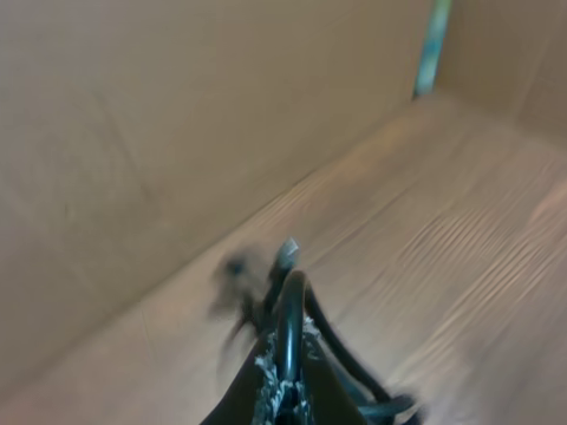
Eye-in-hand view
Query: What's the camera depth reading for point (138, 195)?
Result: 22 in
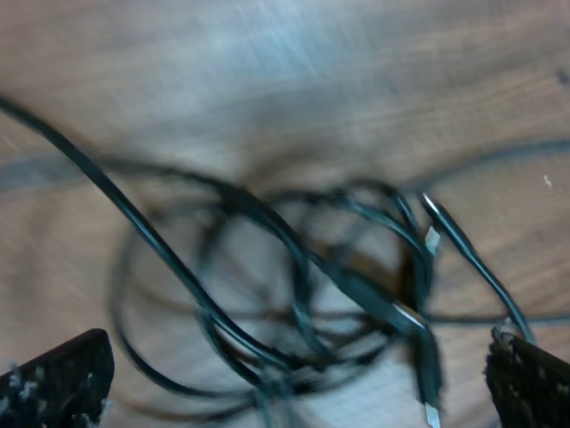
Query: What's the camera depth reading for point (515, 390)?
Result: 3 in
